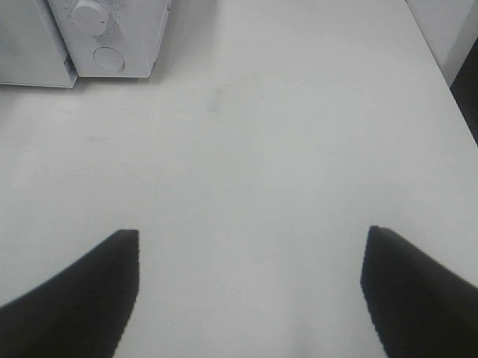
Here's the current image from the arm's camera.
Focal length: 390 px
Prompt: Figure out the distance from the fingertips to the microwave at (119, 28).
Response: 40.7 centimeters.

